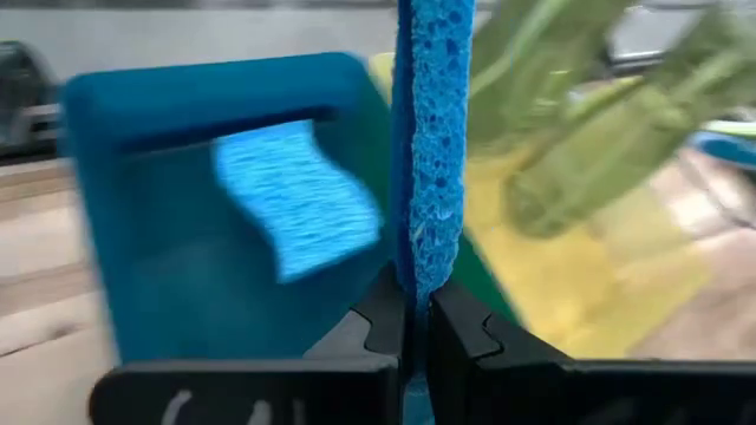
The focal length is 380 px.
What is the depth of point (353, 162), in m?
0.313
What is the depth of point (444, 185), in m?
0.081
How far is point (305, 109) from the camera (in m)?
0.303
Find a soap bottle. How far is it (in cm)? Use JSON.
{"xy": [616, 143], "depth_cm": 26.1}
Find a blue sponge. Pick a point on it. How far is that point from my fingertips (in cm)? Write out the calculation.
Where the fingertips would meet: at (416, 282), depth: about 11.0 cm
Blue sponge: at (287, 184), depth: about 24.0 cm
Forward = object depth - fingertip depth = 24.0 - 11.0 = 13.0 cm
Right of the fingertips: about -6.9 cm
Down from the fingertips: about -3.9 cm
Distance = sqrt(forward^2 + right^2 + down^2) = sqrt(13.0^2 + (-6.9)^2 + (-3.9)^2) = 15.2 cm
